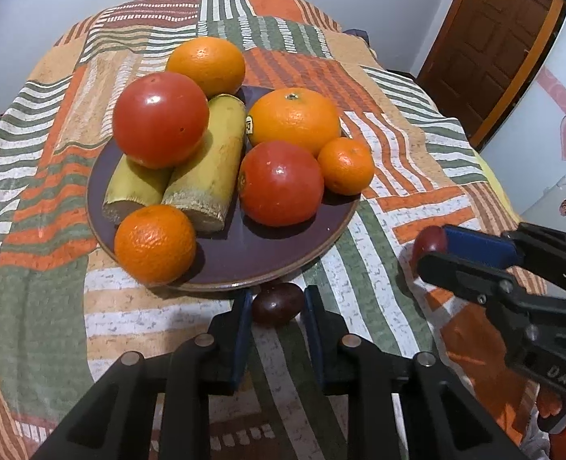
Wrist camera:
Give me the direct distance from the spot at pixel column 443, row 69 to the spot at pixel column 437, row 323. (Unit: cm) -> 215.3
Tell me the distance from the camera to the spot at pixel column 443, row 69. (Unit: cm) -> 135.1
So how far away from us is the spot at pixel column 366, row 293 in this picture (cm)? -> 13.1
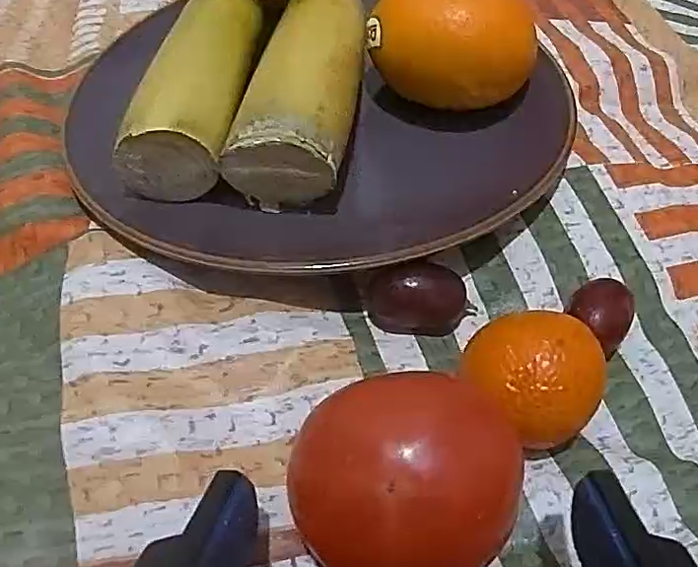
Give me the direct distance from the spot at pixel column 380, row 90 to the spot at pixel column 274, row 154. (Unit: cm) -> 7.8
Tell me the distance from the camera to the spot at pixel column 211, row 29. (Unit: cm) -> 20.7
So how far away from us is the spot at pixel column 346, row 438 in this picture (cm)? -> 10.9
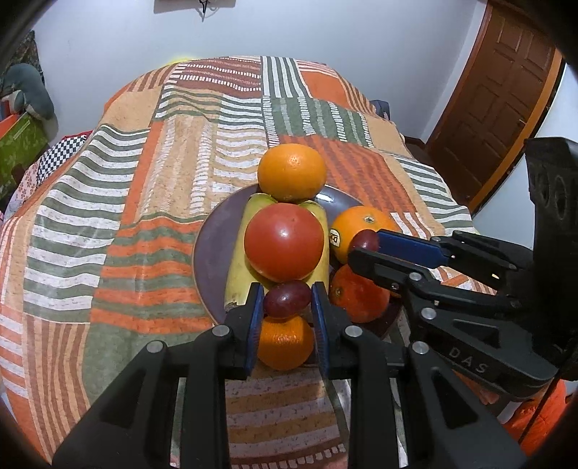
Give me the direct distance from the spot at pixel column 350, row 247 to the spot at pixel column 371, row 73. (Unit: cm) -> 158.8
Tell me the distance from the camera to the spot at pixel column 381, row 78. (Unit: cm) -> 120.5
So how far away from us is the spot at pixel column 362, row 154 in this picture (cm)? -> 33.0
